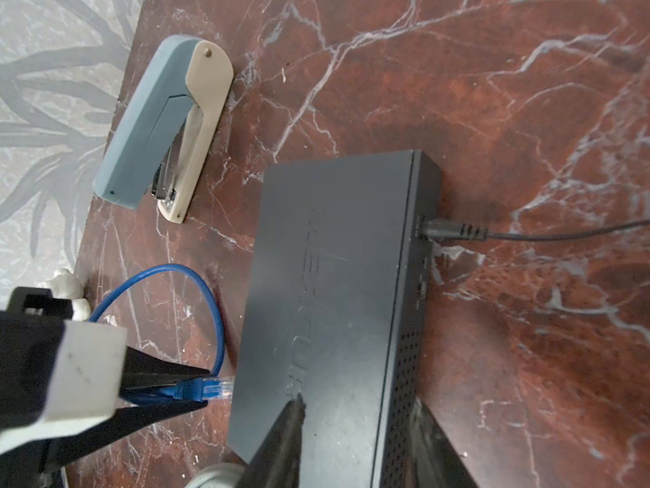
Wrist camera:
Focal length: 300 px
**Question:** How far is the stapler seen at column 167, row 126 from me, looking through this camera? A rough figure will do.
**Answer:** 26 centimetres

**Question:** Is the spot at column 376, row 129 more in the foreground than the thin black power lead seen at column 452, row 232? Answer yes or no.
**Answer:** No

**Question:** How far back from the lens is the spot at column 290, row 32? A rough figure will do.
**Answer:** 23 centimetres

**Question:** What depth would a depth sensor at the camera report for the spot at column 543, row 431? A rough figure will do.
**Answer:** 10 centimetres

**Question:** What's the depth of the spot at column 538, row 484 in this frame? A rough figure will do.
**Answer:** 10 centimetres

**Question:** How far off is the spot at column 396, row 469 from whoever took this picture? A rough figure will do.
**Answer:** 12 centimetres

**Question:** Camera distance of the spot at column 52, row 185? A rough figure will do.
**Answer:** 54 centimetres

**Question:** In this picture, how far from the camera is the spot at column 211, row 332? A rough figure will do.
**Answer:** 25 centimetres

